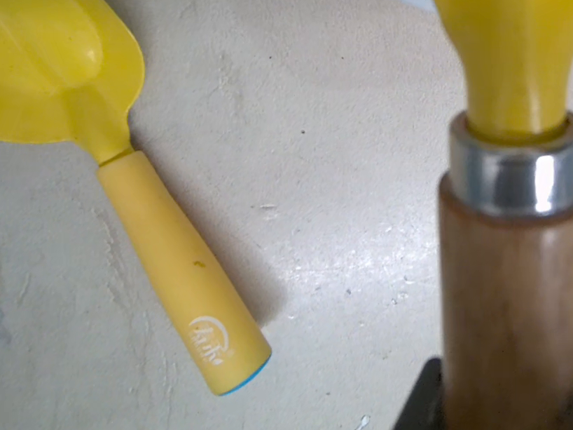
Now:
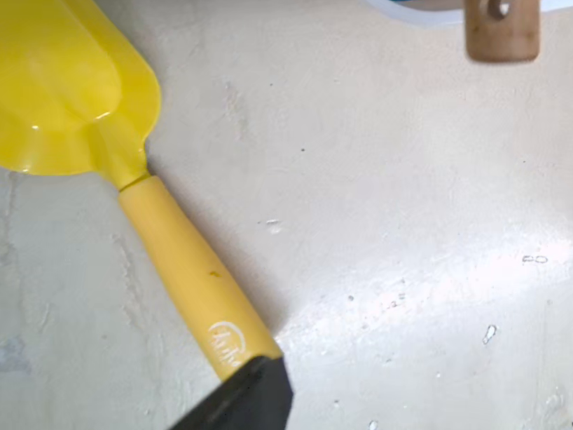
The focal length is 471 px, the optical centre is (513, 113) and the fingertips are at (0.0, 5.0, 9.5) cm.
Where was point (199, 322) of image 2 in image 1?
[180, 315]
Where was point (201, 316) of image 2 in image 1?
[183, 309]
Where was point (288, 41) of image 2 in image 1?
[291, 9]
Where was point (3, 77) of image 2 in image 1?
out of view
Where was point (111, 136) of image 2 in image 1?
[89, 106]
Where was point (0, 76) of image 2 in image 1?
out of view
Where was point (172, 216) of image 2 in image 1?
[156, 197]
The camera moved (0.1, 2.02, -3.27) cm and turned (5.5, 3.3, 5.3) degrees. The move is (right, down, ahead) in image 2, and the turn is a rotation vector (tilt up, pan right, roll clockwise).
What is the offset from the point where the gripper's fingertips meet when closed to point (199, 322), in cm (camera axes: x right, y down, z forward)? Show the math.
Same point in image 1: (180, 315)
Lens distortion: small
With the camera's turn undone = (180, 315) rotated by (-5.5, -3.3, -5.3) degrees = (143, 417)
Shift in y = 417 - 322 = 95 px
Pixels from centre = 417 - 113 = 304 px
Depth = (focal length * move down - pixels from centre * move ahead) / shift = (471 * 2.02 - 304 * (-3.27)) / 95 = (951.42 - (-994.08)) / 95 = 1945.5 / 95 = 20.5 cm
Right of the camera ≈ -13.7 cm
Down from the camera ≈ 8.5 cm
From the fingertips = (right, down, depth) - fingertips = (-13.7, 8.5, 20.5) - (0.0, 5.0, 9.5) = (-13.7, 3.5, 11.0) cm
Would closing now pinch that exact spot? no
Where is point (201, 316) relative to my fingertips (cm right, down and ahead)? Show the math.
Same point in image 1: (183, 309)
Lens distortion: small
With the camera's turn undone = (183, 309) rotated by (-5.5, -3.3, -5.3) degrees = (146, 409)
Shift in y = 409 - 316 = 93 px
Pixels from centre = 409 - 113 = 296 px
Depth = (focal length * move down - pixels from centre * move ahead) / shift = (471 * 2.02 - 296 * (-3.27)) / 93 = (951.42 - (-967.92)) / 93 = 1919.34 / 93 = 20.6 cm
Right of the camera ≈ -13.7 cm
Down from the camera ≈ 8.4 cm
From the fingertips = (right, down, depth) - fingertips = (-13.7, 8.4, 20.6) - (0.0, 5.0, 9.5) = (-13.7, 3.4, 11.1) cm
Would closing now pinch that exact spot? no
